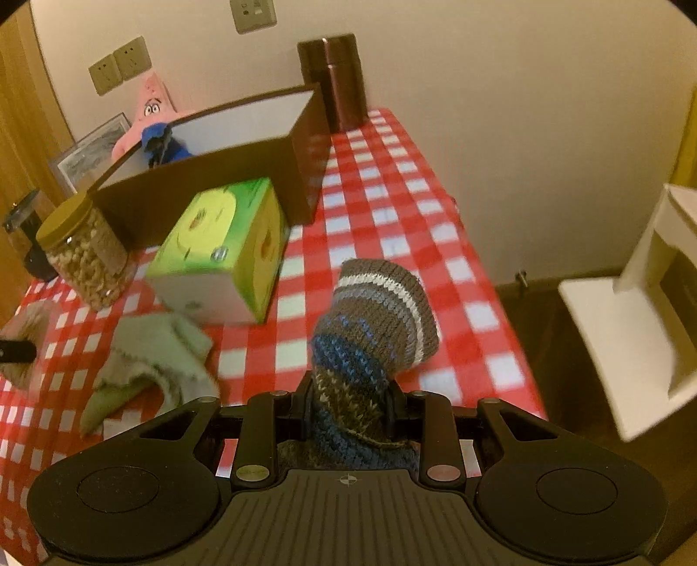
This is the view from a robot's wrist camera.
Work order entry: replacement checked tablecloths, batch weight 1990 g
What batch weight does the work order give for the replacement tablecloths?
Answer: 1990 g
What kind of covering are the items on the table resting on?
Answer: They are resting on a red and white checked tablecloth.
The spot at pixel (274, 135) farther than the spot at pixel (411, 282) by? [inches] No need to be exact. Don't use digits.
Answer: Fifteen inches
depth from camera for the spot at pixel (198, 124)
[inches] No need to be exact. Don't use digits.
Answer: Twenty inches
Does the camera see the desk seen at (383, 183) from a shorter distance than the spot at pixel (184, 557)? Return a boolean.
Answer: False
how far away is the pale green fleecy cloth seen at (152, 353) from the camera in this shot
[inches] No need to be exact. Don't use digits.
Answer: Ten inches
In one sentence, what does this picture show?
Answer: It shows a gripper at a striped knitted item on a table that also holds boxes, a jar and a crumpled cloth.
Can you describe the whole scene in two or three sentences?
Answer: A knitted striped item sits between the dark jaws of a gripper, above a table with a checked cloth. Around it are a crumpled pale green cloth, a green and yellow box, a jar with a yellow lid and a larger brown box with a white inside. A pink starfish-like toy and a dark metallic cylinder are near the plain wall at the back.
